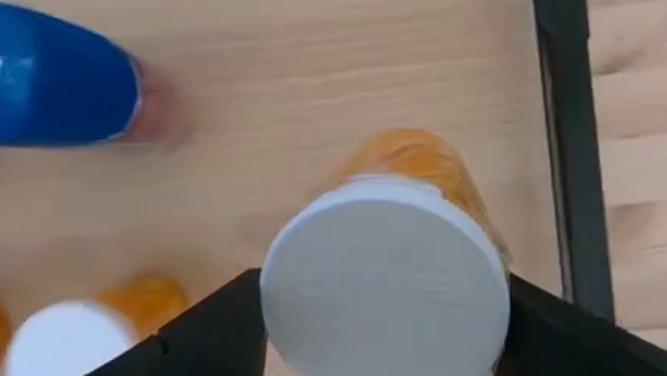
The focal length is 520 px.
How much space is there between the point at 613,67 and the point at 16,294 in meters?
0.396

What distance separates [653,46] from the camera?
1.196 ft

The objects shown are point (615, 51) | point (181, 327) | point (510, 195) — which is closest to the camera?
point (181, 327)

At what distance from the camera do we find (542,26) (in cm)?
19.2

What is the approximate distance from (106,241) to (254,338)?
0.173m

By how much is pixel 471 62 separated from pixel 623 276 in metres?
0.234

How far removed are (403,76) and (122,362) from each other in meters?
0.187

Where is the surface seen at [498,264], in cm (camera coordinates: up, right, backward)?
(-1.2, 2.7, -8.3)

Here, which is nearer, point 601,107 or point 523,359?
point 523,359

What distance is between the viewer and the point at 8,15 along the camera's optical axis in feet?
0.463

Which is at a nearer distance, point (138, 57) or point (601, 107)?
point (138, 57)

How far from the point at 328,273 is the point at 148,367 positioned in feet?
0.108

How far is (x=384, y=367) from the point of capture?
88 mm

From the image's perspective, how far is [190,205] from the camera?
9.19 inches

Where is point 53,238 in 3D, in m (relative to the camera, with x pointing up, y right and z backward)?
(-0.024, -0.131, -0.237)

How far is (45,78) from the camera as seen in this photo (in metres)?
0.141

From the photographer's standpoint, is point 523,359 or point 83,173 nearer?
point 523,359

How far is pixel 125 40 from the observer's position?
23.3 cm

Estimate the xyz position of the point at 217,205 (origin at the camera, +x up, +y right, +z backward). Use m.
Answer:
(-0.008, -0.053, -0.233)

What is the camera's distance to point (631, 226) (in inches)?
14.37

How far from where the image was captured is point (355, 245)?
0.276 feet

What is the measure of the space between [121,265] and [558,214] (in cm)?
19.9

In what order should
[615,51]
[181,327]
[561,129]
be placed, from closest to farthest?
[181,327] < [561,129] < [615,51]
